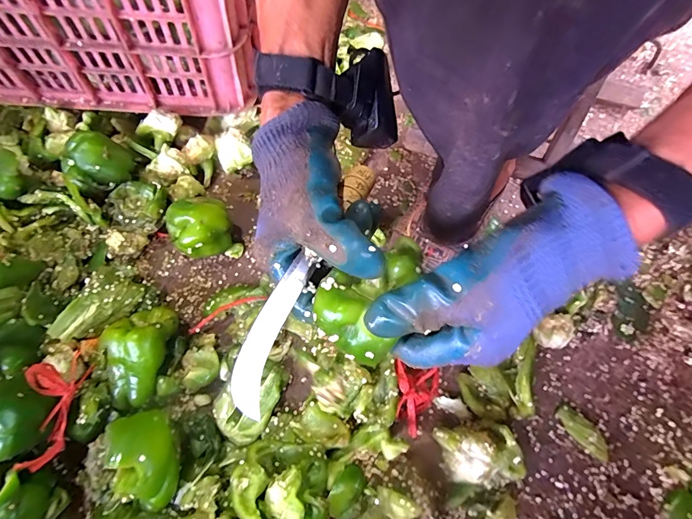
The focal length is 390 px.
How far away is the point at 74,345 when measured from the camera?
0.389 m

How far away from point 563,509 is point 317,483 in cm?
23.1

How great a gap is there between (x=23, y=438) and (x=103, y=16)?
43.1cm

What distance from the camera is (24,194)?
45.0 centimetres

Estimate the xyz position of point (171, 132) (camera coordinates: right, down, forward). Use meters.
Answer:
(-0.231, -0.168, 0.497)

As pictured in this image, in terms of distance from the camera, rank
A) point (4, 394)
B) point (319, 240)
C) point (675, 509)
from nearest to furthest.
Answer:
point (319, 240), point (4, 394), point (675, 509)

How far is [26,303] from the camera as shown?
0.390 metres

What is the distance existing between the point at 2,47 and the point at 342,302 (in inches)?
20.86

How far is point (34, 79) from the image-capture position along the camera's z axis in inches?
19.53

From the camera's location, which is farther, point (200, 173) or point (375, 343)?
point (200, 173)

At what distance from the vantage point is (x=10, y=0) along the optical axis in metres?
0.392

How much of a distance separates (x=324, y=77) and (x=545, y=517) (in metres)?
0.431

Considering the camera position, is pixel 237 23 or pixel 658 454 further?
pixel 237 23

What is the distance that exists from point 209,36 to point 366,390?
0.426m

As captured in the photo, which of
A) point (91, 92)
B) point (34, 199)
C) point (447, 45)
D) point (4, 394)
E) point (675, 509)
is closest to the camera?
point (447, 45)

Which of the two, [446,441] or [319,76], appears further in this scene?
[446,441]

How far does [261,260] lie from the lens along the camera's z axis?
10.44 inches

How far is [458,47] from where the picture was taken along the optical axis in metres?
0.121

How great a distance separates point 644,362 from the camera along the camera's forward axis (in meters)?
0.441

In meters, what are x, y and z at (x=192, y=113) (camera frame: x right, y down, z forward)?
(-0.217, -0.205, 0.534)

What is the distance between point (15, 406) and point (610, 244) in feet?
1.466

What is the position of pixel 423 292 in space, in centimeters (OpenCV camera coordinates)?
(4.2, 1.8, 21.9)

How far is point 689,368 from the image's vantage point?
0.437 m
